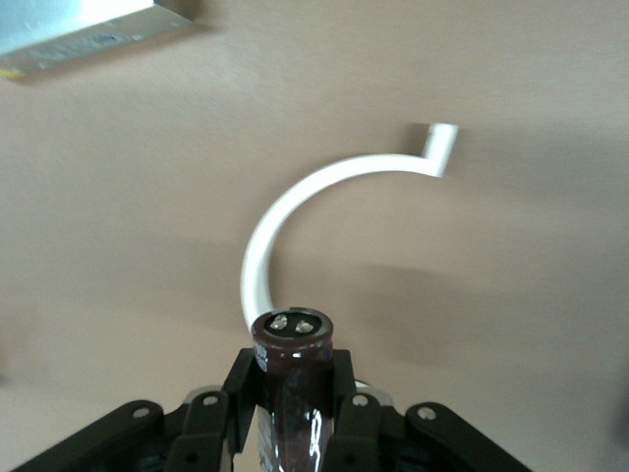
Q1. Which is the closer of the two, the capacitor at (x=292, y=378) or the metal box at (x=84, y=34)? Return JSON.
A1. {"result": "capacitor"}

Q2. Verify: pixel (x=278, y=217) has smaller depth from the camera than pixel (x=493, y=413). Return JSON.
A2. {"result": true}

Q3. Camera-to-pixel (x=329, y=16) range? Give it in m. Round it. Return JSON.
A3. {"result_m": 0.19}

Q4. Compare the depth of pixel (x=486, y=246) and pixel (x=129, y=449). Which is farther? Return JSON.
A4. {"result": "pixel (x=486, y=246)"}

